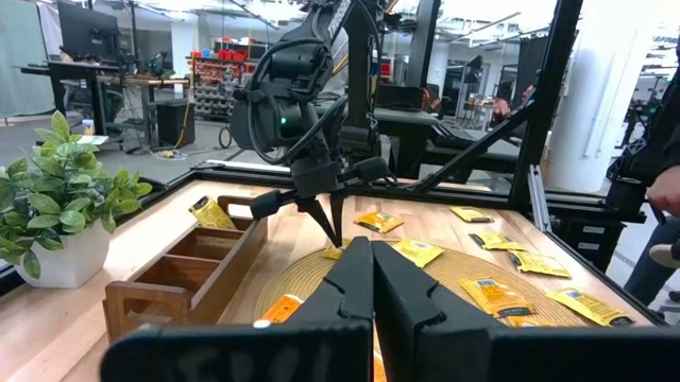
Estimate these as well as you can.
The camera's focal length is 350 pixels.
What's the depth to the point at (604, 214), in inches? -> I'd say 33.0 in.
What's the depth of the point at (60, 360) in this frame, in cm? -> Roughly 31.8 cm.
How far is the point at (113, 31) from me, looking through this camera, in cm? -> Estimated at 328.2 cm.
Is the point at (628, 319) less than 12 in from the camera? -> No
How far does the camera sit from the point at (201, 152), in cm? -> About 368.2 cm from the camera.
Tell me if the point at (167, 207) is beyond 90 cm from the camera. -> No
